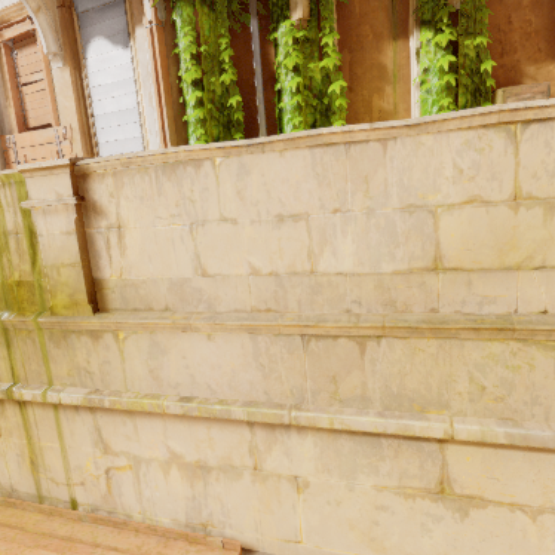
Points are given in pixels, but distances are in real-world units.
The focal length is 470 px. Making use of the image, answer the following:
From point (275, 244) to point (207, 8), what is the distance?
571 centimetres

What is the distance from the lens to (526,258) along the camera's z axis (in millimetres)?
3792

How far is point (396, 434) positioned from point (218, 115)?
6138 mm

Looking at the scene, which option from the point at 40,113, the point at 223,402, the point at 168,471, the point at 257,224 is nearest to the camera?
the point at 257,224

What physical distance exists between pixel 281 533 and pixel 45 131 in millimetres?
8999

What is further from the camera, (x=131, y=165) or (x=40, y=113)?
(x=40, y=113)

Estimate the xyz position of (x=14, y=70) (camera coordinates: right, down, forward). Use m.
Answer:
(-5.92, -4.66, 9.76)

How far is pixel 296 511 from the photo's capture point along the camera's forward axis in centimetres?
463

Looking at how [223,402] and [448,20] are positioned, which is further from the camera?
[448,20]

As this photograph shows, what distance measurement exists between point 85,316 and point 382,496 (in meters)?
3.21

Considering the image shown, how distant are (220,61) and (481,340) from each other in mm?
6434

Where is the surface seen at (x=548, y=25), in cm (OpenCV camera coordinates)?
(419, -400, 827)

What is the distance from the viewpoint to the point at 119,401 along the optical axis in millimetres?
4565

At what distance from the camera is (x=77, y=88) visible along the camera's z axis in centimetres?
916

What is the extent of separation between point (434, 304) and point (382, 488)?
1.70 m

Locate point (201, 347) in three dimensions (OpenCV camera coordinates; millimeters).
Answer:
(-735, 657, 4382)

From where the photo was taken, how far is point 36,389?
4799mm

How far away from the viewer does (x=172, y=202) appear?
165 inches

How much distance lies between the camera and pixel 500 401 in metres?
3.99

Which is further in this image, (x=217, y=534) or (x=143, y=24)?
(x=143, y=24)

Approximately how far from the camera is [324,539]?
4.64m

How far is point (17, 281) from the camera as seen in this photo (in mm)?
4756

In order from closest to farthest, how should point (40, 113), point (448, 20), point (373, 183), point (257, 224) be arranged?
point (373, 183), point (257, 224), point (448, 20), point (40, 113)
